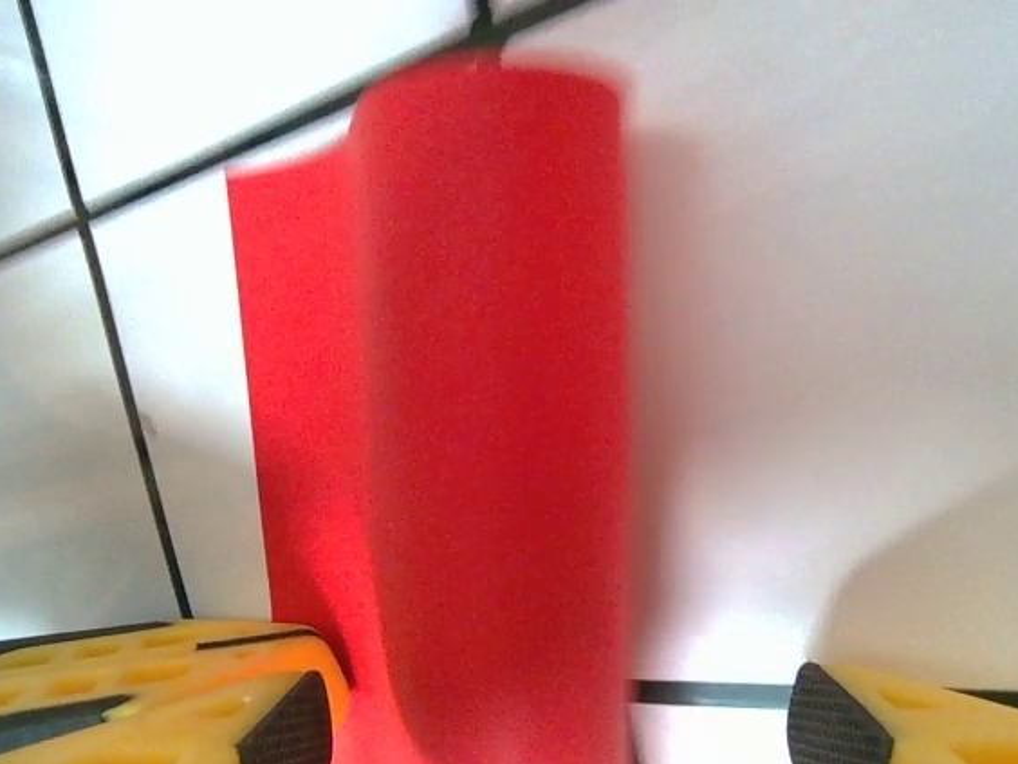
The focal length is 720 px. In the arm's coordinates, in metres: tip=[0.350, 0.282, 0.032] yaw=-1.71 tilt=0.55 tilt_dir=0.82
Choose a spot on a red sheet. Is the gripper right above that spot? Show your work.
Red sheet: pixel (430, 270)
Spot straight below the gripper: (566, 697)
Error right in the picture ≈ -0.014 m
Error up in the picture ≈ 0.056 m
Picture right, in the arm's axes = (cos(yaw), sin(yaw)) = (cos(-1.71), sin(-1.71)) = (-0.139, -0.990)
Picture up, in the arm's axes = (-sin(yaw), cos(yaw)) = (0.990, -0.139)
Move = error right × picture right + error up × picture up = -0.014 × (-0.139, -0.990) + 0.056 × (0.990, -0.139) = (0.057, 0.006) m
New position = tip + move = (0.350, 0.282) + (0.057, 0.006) = (0.407, 0.288) m
Length of the move = √(0.057² + 0.006²) = 0.057 m
Lined up (within 0.02 m)? 0.057 ≥ 0.02, so no
